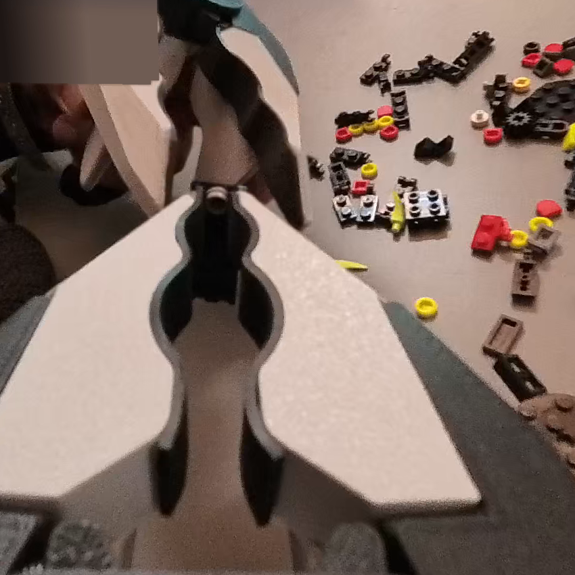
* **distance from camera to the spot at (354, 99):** 316 millimetres
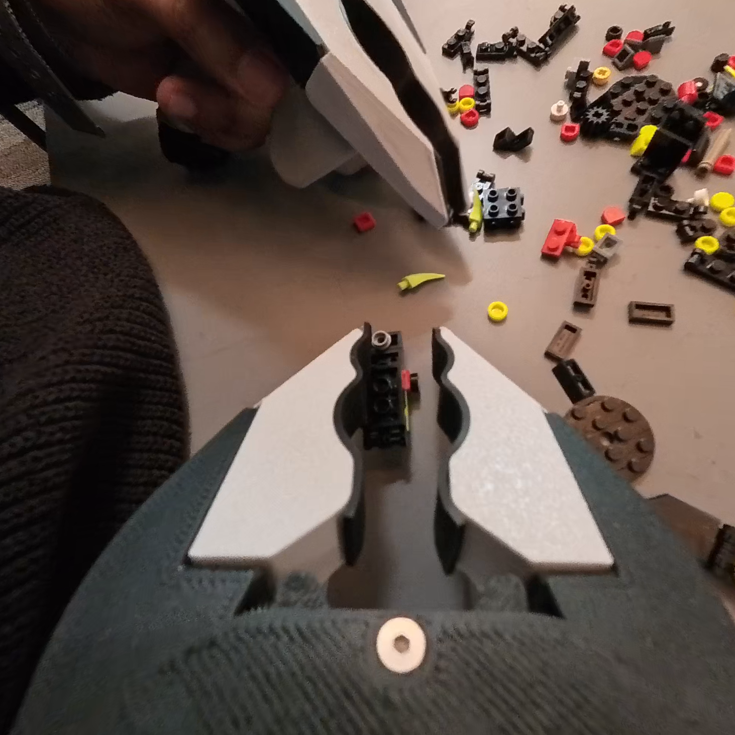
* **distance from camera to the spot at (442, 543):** 132 millimetres
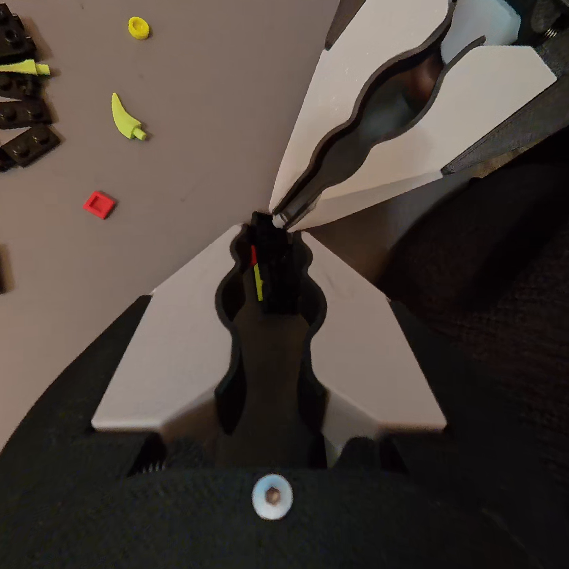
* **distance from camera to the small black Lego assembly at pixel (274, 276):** 150 millimetres
